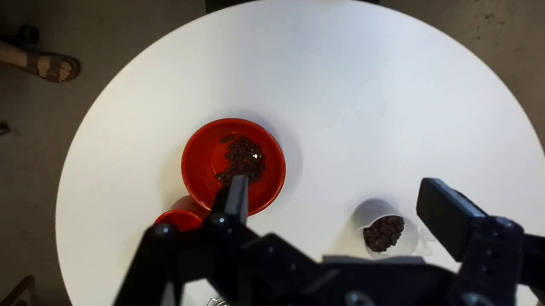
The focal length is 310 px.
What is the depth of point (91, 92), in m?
1.253
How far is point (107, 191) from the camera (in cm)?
57.6
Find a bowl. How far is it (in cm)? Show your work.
Position in the image: (193, 146)
Opposite edges: (181, 160), (285, 171)
Span in the image = sqrt((285 - 181)**2 + (171 - 160)**2) = 105 px
Real span ~ 16.4 cm
Depth = focal length * real span / span in the image = 310 * 16.4 / 105 = 48.4 cm
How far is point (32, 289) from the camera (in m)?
1.454
